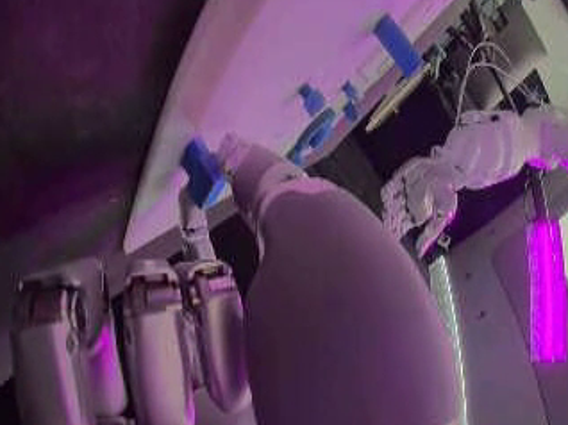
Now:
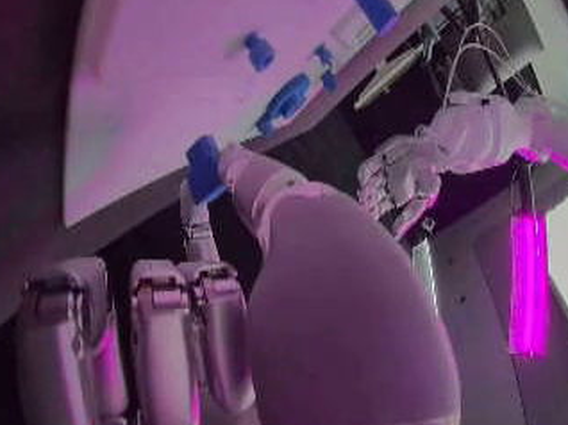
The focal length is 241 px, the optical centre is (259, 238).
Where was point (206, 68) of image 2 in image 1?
[267, 113]
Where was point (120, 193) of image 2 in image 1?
[174, 220]
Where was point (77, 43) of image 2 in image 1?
[172, 88]
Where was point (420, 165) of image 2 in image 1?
[438, 184]
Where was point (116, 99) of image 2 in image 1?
[193, 137]
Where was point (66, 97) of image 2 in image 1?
[152, 133]
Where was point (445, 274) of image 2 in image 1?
[463, 289]
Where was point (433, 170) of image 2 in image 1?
[450, 188]
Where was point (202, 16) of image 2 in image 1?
[275, 73]
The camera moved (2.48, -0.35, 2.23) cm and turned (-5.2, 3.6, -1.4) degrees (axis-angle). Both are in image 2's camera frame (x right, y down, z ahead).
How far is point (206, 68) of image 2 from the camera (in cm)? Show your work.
In image 1: (267, 113)
Lens distortion: too large to triangulate
Depth by eye ≈ 10.8 cm
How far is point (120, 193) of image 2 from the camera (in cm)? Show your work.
In image 1: (174, 220)
Lens distortion: too large to triangulate
Depth by eye ≈ 17.3 cm
